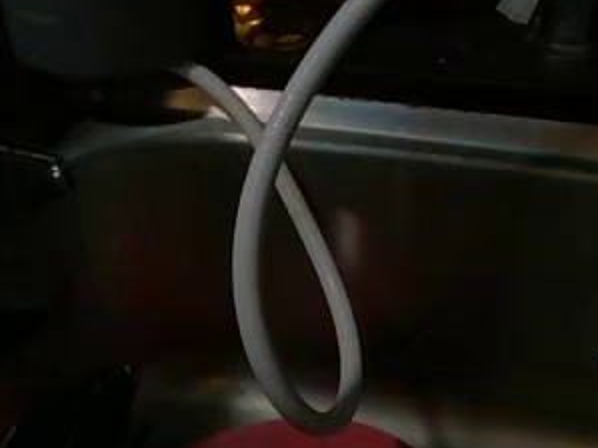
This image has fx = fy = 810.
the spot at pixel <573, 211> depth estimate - 33.4 centimetres
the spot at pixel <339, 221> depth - 36.3 centimetres
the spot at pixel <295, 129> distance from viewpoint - 25.1 centimetres
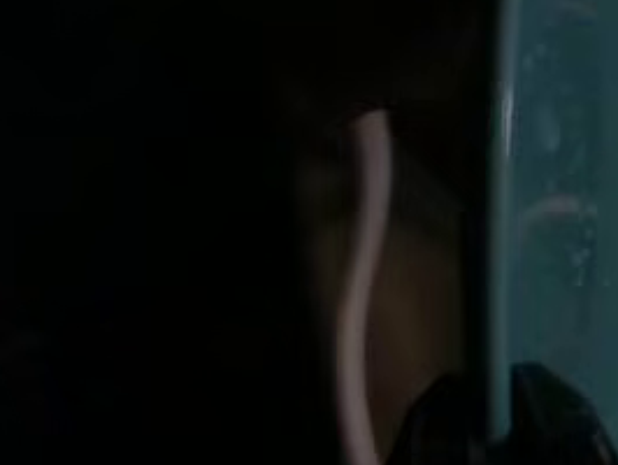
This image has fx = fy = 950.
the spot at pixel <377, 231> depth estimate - 30.0 centimetres
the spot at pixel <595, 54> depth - 20.0 centimetres
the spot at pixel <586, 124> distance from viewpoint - 20.3 centimetres
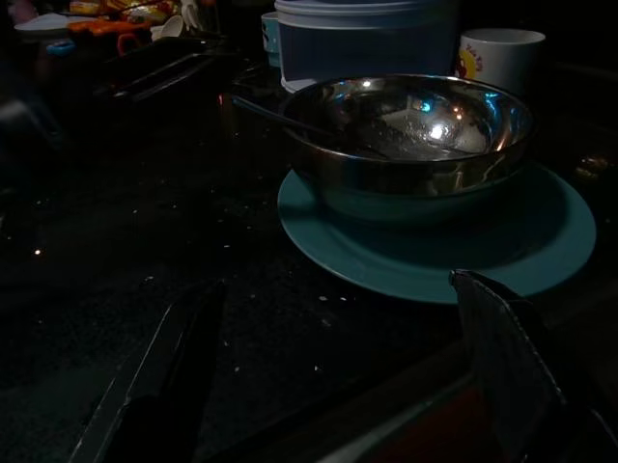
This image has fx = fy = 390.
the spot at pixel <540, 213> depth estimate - 26.3 centimetres
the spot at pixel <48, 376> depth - 20.1 centimetres
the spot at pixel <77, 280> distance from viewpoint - 26.7 centimetres
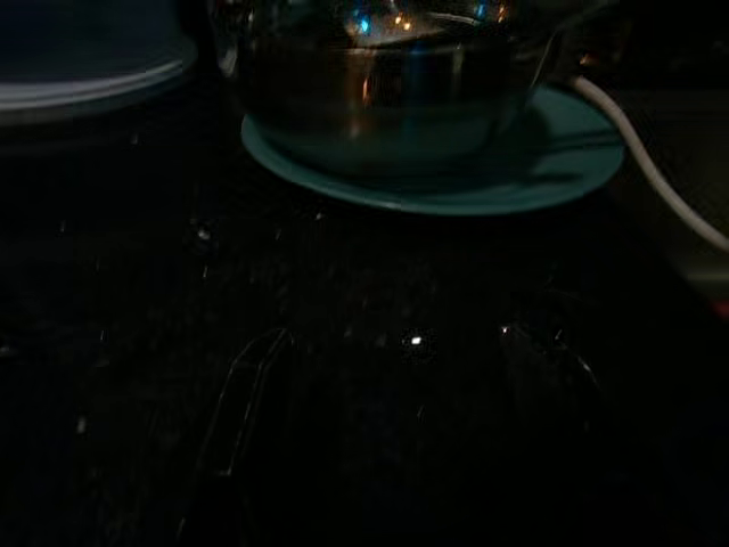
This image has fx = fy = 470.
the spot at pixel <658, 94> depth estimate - 42.8 centimetres
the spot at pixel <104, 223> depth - 21.4 centimetres
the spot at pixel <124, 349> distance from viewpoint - 15.3 centimetres
